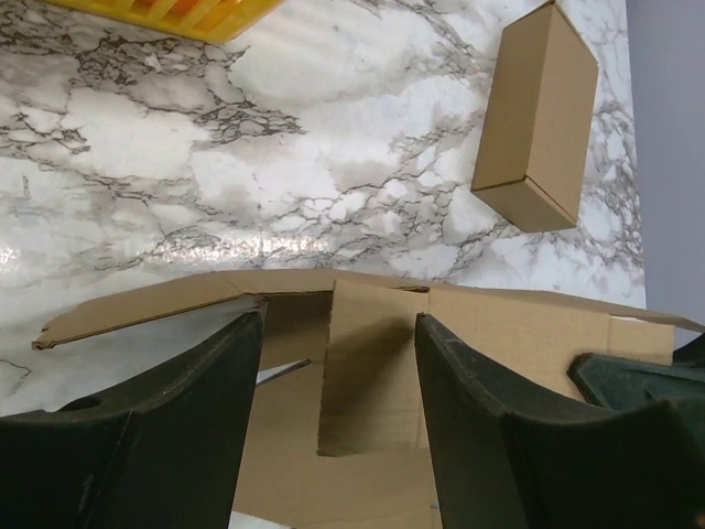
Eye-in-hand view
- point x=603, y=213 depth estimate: 0.535 metres.
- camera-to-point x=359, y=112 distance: 0.303 metres.
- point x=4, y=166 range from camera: 0.183 metres.
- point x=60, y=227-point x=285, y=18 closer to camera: Point x=60, y=227.
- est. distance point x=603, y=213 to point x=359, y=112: 0.387 metres.
